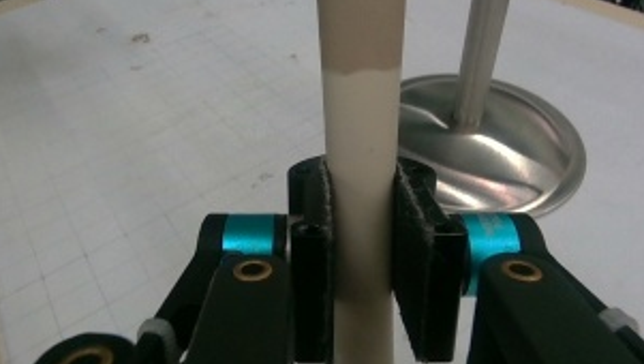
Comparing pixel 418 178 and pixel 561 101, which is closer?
pixel 418 178

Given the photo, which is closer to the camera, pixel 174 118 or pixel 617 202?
pixel 617 202

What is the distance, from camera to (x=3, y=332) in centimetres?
22.5

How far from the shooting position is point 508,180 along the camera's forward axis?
0.889 ft

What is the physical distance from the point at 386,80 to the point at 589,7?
0.446 m

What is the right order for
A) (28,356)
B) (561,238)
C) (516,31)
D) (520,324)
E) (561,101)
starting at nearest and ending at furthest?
(520,324) < (28,356) < (561,238) < (561,101) < (516,31)

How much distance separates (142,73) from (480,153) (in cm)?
28.0

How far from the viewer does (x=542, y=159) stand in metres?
0.282

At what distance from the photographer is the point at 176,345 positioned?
0.067 meters

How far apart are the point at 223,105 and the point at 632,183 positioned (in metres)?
0.272

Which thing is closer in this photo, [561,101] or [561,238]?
[561,238]

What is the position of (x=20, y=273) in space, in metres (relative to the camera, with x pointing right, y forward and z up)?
(-0.165, 0.249, -0.050)

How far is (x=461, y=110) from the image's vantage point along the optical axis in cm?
28.9

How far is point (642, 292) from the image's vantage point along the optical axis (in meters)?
0.223

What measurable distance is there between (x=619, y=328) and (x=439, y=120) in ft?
0.844

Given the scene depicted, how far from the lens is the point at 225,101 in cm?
35.3

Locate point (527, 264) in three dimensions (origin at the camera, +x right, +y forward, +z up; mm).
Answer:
(30, 69, -12)

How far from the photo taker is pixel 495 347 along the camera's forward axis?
0.218 feet

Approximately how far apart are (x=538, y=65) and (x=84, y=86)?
1.205 ft

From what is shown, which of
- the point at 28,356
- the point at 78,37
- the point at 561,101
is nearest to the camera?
the point at 28,356

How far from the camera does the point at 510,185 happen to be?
0.269 meters

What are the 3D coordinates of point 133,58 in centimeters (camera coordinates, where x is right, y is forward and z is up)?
(-16.8, 40.8, 11.0)

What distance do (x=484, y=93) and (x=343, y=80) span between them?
22.1cm
